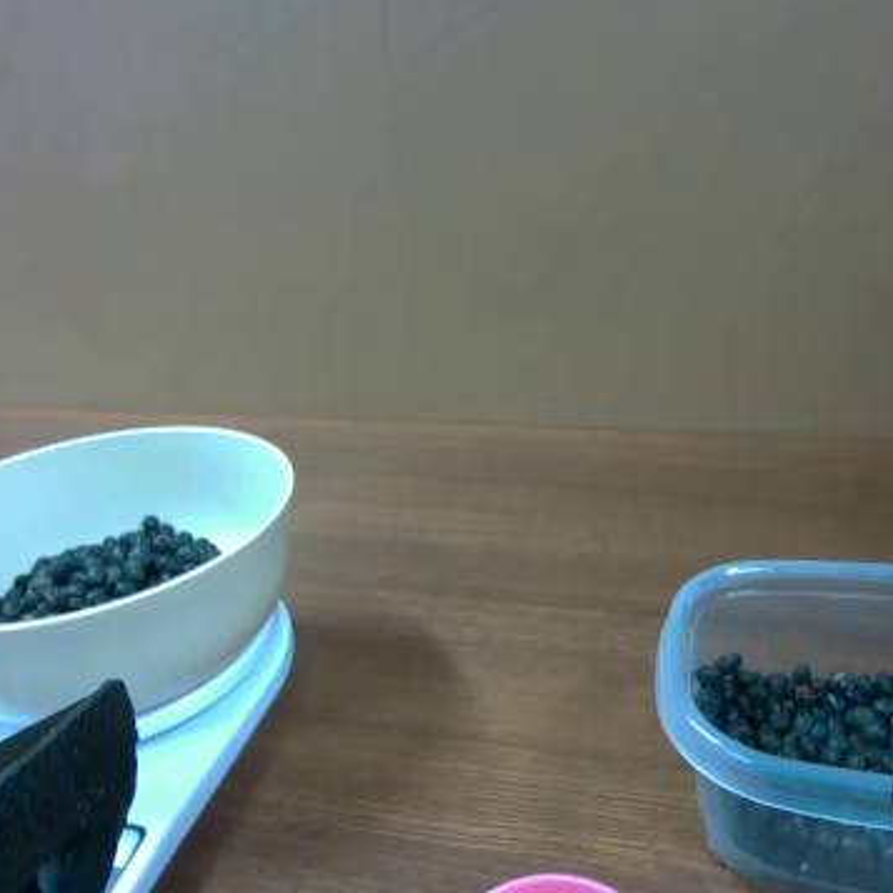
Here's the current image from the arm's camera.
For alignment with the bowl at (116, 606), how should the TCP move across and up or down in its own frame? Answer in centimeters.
You'd move 14.0 cm to the left and 9.2 cm down.
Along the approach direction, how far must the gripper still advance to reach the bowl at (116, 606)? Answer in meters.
It's 0.150 m.
